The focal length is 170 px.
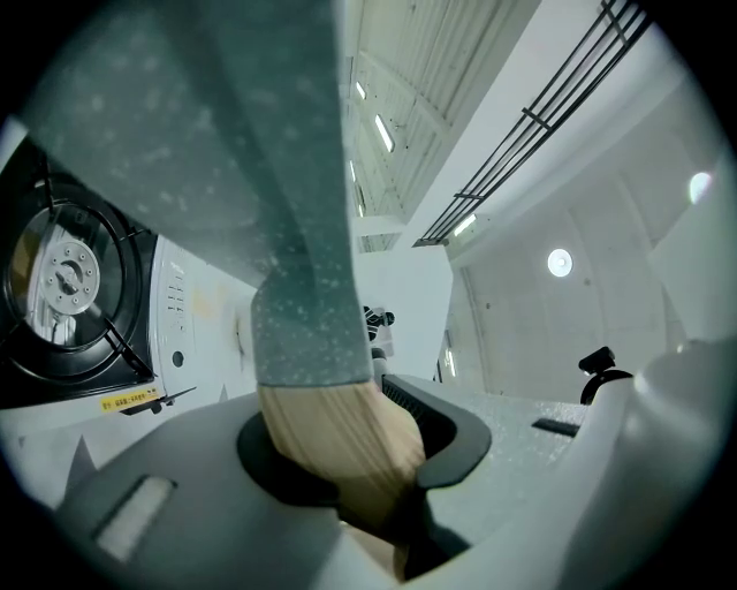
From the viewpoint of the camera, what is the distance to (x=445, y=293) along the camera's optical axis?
12.069 ft

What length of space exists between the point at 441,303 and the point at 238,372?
3.782m

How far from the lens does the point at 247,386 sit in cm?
45.2

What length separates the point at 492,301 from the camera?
4804mm

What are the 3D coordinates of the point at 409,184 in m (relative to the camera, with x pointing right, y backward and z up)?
(0.751, -2.774, 1.890)

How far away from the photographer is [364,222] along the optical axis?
2.638m

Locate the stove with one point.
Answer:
(69,284)

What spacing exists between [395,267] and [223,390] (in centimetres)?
343.8

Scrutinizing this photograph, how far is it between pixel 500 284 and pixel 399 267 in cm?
337.5

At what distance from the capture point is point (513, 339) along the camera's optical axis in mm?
4070

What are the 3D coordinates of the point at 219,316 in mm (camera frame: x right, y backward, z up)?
(-408, -397, -69)

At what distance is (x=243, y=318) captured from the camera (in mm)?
466

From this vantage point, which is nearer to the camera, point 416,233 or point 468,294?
point 416,233

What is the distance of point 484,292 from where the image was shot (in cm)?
512.6

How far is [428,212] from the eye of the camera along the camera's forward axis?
238.7cm

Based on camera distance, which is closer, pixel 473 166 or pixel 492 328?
pixel 473 166

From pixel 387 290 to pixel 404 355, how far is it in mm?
1326

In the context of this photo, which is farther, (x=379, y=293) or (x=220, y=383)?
(x=379, y=293)
